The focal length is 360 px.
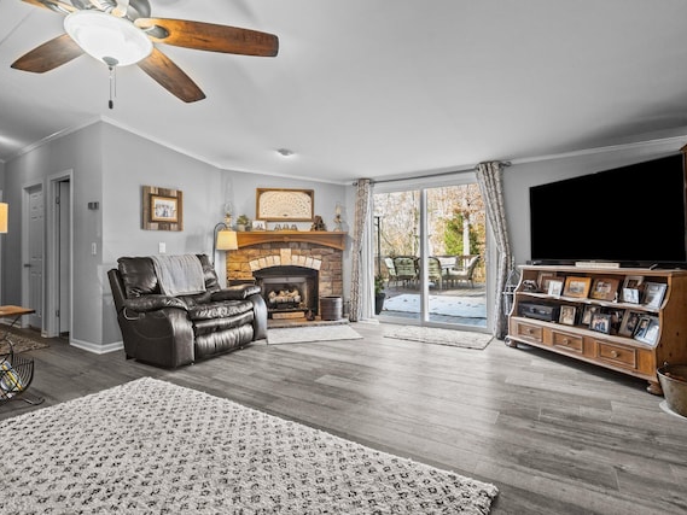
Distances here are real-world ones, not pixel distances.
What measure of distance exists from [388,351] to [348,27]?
10.1ft

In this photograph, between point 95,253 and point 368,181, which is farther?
point 368,181

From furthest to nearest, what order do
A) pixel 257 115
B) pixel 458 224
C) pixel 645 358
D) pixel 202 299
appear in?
pixel 458 224 > pixel 202 299 > pixel 257 115 > pixel 645 358

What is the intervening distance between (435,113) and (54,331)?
16.9ft

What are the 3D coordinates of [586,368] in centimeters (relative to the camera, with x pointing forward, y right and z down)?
(351, 228, 105)

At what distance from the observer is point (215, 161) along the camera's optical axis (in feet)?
17.2

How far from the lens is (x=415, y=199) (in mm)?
5563

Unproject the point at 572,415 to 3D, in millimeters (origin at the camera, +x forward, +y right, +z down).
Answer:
(2473, 1521, 1052)

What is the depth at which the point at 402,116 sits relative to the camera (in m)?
3.48

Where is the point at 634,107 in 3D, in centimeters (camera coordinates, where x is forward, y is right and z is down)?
(318, 247, -127)

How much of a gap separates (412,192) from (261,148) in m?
2.36

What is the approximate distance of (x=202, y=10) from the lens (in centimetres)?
218

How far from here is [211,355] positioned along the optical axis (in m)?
3.70

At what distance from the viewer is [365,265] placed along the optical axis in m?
5.90

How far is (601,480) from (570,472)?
0.41 feet

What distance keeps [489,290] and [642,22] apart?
11.0 ft

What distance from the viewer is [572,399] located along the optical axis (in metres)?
2.74

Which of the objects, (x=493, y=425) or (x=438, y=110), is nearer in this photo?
(x=493, y=425)

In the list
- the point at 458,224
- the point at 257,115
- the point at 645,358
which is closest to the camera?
the point at 645,358

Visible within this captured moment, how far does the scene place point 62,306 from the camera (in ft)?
14.9

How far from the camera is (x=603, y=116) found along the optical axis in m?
3.35

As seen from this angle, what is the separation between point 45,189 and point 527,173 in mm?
6168

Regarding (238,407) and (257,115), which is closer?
(238,407)
